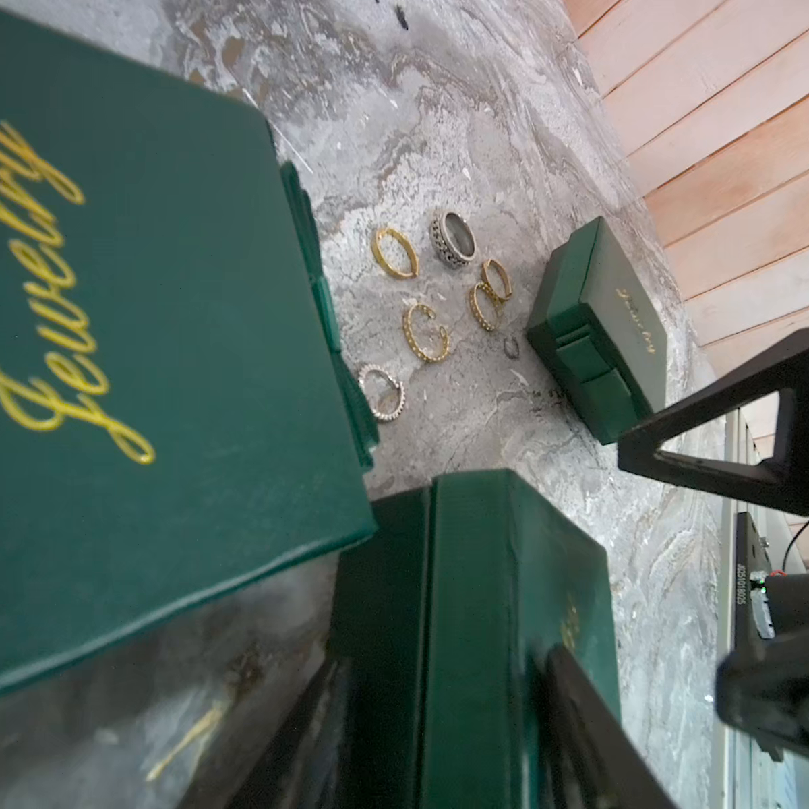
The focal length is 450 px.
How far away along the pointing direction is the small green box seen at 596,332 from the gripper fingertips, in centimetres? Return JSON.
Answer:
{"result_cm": 13.2}
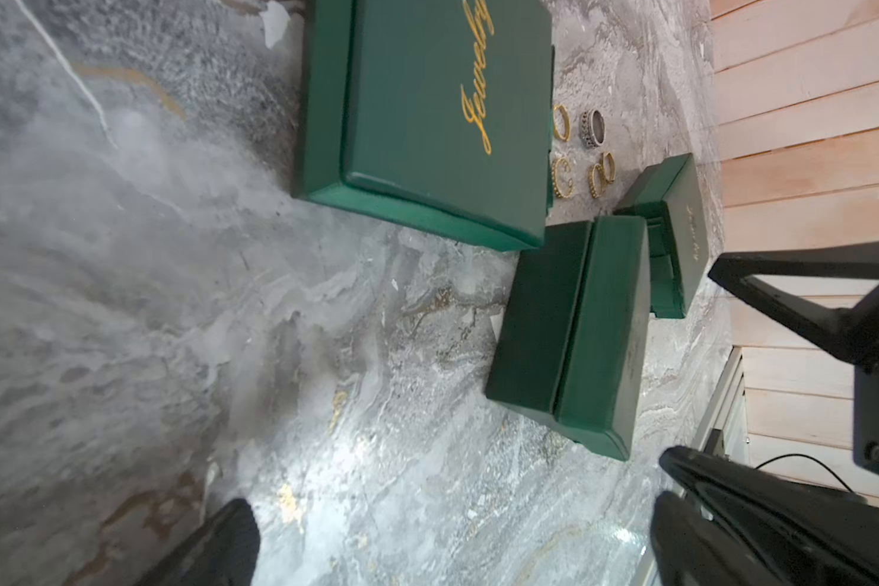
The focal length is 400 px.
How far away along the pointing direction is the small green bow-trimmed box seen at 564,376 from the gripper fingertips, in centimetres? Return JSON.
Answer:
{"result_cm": 6.2}
